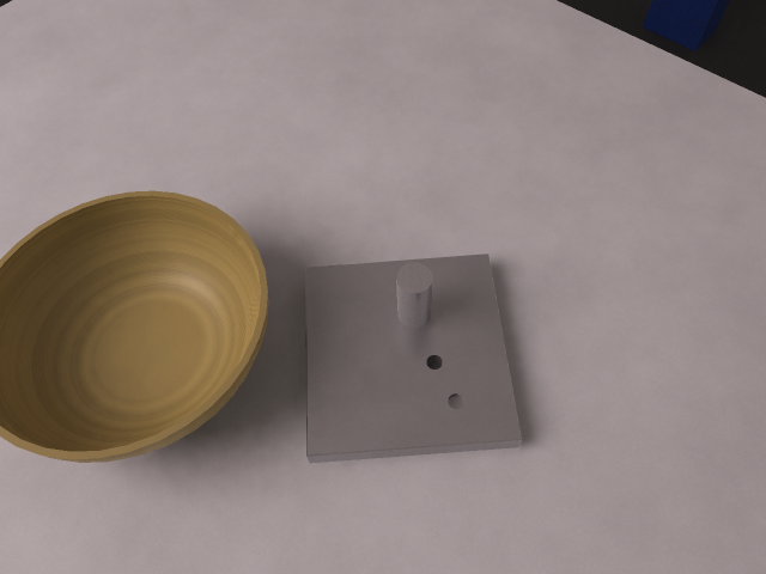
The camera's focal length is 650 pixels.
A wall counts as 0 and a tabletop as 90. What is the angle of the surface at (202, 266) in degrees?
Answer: 46 degrees
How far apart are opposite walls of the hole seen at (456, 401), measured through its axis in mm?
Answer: 7 millimetres
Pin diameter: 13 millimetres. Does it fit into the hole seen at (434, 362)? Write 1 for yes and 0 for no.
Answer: 0
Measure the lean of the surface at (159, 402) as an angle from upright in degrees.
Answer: 86 degrees
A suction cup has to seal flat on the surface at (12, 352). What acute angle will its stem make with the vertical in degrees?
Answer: 56 degrees
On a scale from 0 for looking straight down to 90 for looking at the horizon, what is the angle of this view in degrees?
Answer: 31 degrees
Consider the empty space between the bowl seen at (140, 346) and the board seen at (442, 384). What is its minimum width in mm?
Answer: 23 millimetres
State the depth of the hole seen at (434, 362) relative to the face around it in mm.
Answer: 8 millimetres
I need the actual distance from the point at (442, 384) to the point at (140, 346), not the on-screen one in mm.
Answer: 145 millimetres
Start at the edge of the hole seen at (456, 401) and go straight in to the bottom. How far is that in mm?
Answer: 3 millimetres
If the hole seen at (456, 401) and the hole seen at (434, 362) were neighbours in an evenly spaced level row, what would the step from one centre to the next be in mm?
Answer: 21 millimetres
